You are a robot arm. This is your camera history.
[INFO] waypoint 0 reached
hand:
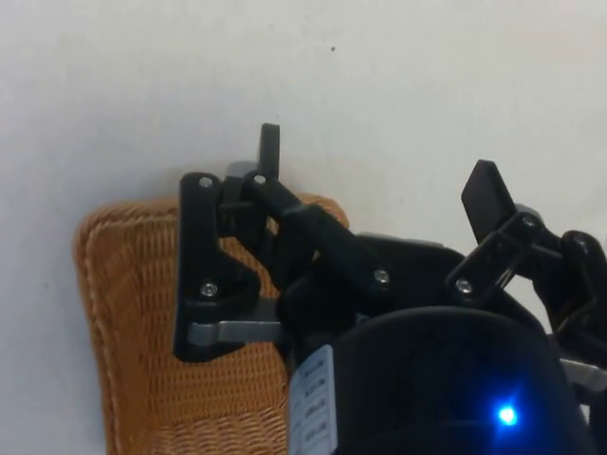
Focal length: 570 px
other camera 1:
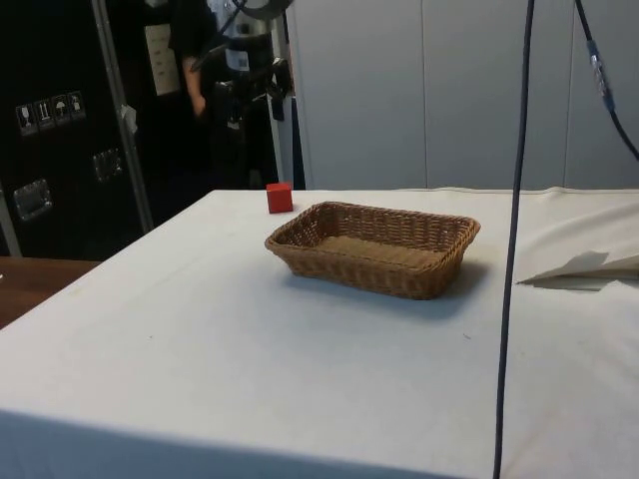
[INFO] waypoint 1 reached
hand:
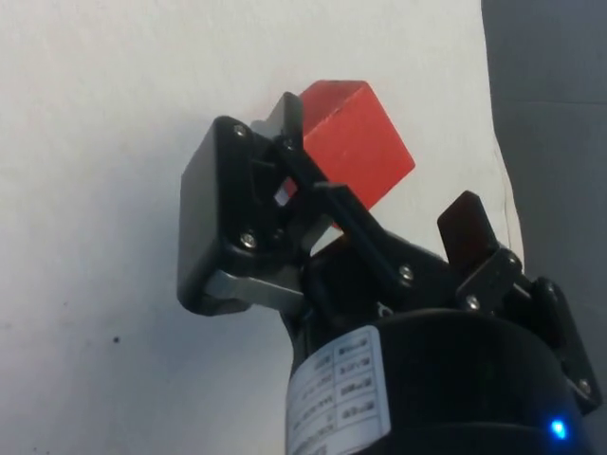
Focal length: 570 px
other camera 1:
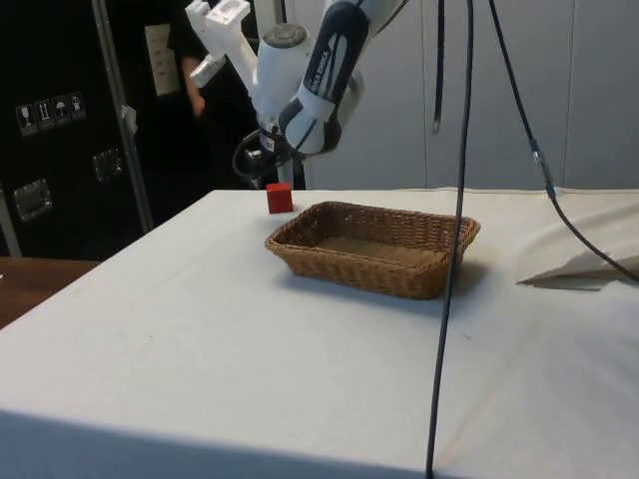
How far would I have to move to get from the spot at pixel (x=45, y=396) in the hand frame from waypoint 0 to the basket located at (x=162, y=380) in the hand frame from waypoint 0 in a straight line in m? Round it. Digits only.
0.10
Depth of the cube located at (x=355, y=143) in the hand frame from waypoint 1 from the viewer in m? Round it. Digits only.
0.26
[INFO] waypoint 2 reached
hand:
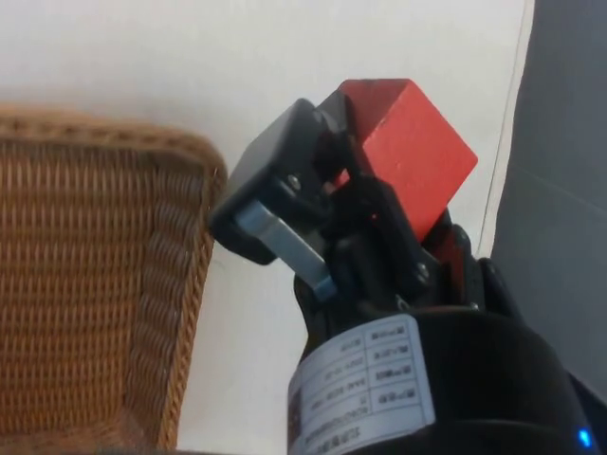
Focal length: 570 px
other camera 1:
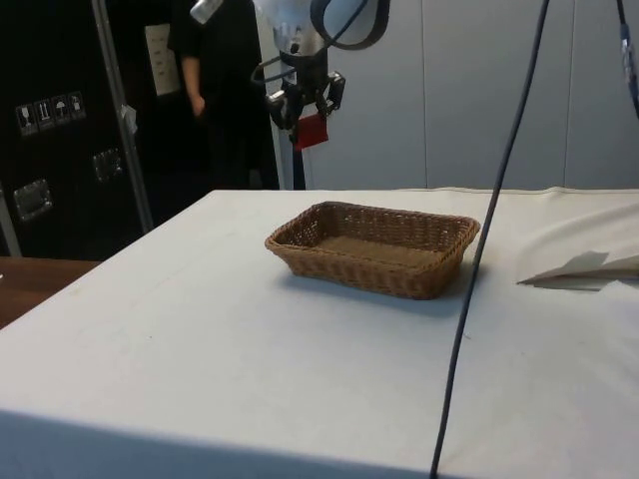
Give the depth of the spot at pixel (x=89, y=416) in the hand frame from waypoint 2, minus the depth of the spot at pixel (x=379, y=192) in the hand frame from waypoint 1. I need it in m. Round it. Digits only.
0.19
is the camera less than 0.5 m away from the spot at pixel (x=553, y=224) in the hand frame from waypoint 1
No
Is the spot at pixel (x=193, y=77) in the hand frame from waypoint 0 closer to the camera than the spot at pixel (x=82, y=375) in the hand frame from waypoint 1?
No
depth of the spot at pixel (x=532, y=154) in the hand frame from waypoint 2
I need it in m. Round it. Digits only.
1.30
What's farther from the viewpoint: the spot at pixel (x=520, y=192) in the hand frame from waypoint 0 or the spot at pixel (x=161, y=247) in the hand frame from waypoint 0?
spot at pixel (x=520, y=192) in the hand frame from waypoint 0
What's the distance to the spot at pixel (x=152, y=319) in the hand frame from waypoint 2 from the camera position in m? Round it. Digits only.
0.42
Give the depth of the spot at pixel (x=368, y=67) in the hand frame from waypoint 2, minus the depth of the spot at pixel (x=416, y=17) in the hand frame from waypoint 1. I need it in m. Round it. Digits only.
0.12
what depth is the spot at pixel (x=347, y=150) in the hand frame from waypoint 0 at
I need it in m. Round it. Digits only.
0.46
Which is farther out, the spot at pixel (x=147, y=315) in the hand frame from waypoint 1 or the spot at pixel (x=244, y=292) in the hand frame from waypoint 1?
spot at pixel (x=147, y=315) in the hand frame from waypoint 1
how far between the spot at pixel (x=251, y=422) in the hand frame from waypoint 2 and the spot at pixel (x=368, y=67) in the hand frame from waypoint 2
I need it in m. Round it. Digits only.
0.34
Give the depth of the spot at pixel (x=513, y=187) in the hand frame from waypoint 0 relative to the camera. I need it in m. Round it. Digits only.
0.52
